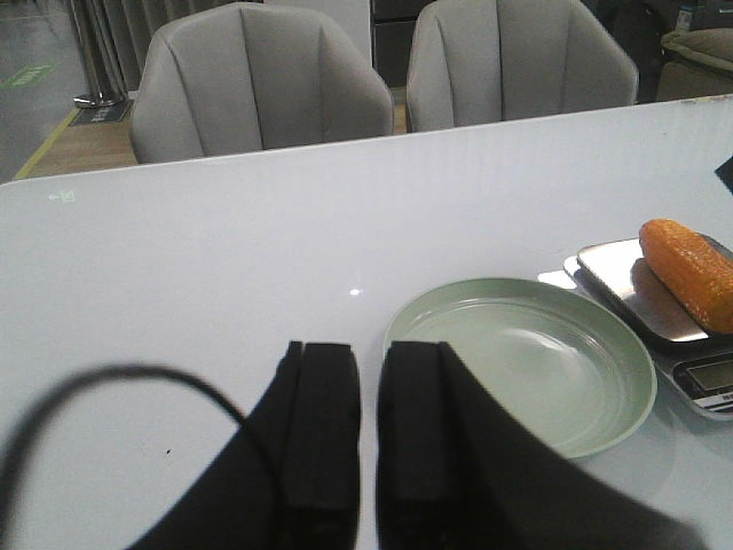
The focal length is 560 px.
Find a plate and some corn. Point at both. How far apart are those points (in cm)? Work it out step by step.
Plate: at (553, 355), depth ≈ 45.4 cm
Corn: at (691, 268), depth ≈ 43.5 cm
Difference across the image ≈ 12.2 cm
Depth difference = 45.4 − 43.5 = 1.9 cm
Straight-line distance = √(difference across the image² + depth difference²) = √(12.2² + 1.9²) = 12.3 cm
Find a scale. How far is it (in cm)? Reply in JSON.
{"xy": [609, 272], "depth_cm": 49.3}
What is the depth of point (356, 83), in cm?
107.9
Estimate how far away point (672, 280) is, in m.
0.452
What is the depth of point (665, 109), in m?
0.958
